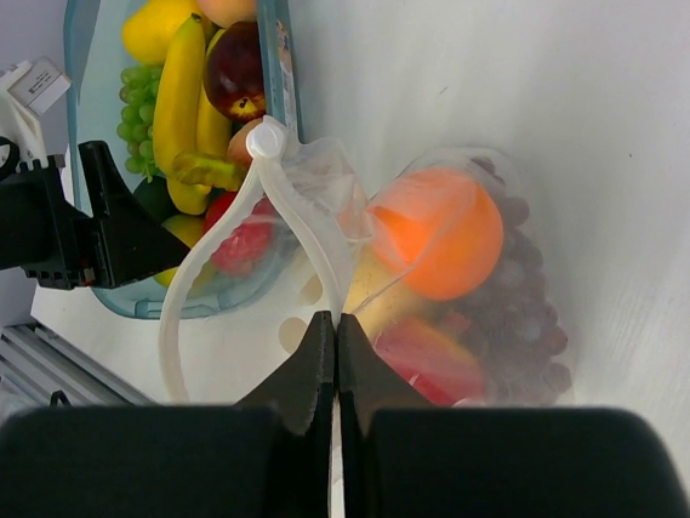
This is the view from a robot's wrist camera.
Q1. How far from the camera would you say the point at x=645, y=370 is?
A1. 32.7 centimetres

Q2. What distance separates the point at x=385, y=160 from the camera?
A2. 41.5 centimetres

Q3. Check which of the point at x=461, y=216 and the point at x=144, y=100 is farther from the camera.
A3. the point at x=144, y=100

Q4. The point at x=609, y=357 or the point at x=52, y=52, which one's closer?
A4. the point at x=609, y=357

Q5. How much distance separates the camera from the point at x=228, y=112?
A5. 42.5 centimetres

